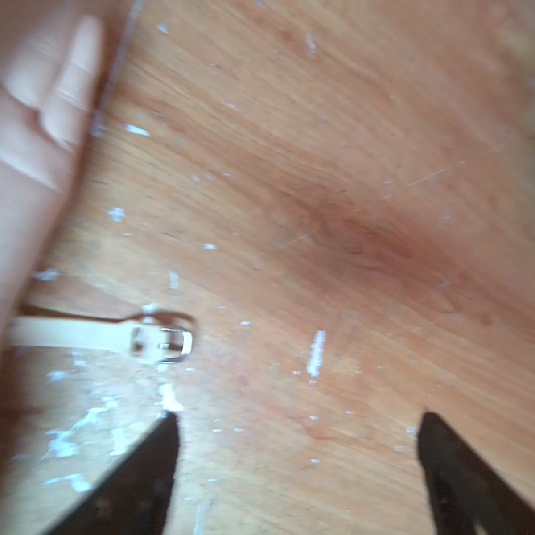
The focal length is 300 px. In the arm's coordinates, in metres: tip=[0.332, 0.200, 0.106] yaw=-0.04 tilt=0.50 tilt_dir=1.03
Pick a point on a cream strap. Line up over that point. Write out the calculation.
Cream strap: pixel (142, 340)
Going straight down, the gripper lands at: (264, 344)
Gap right in the picture ≈ -0.069 m
Gap up in the picture ≈ 0.006 m
Picture right, in the arm's axes = (cos(yaw), sin(yaw)) = (cos(-0.04), sin(-0.04)) = (0.999, -0.040)
Picture up, in the arm's axes = (-sin(yaw), cos(yaw)) = (0.040, 0.999)
Move = gap right × picture right + gap up × picture up = -0.069 × (0.999, -0.040) + 0.006 × (0.040, 0.999) = (-0.069, 0.009) m
Goal = tip + move = (0.332, 0.200) + (-0.069, 0.009) = (0.263, 0.209) m
Length of the move = √((-0.069)² + 0.009²) = 0.070 m
Lined up before moving (within 0.02 m)? 0.070 ≥ 0.02, so no
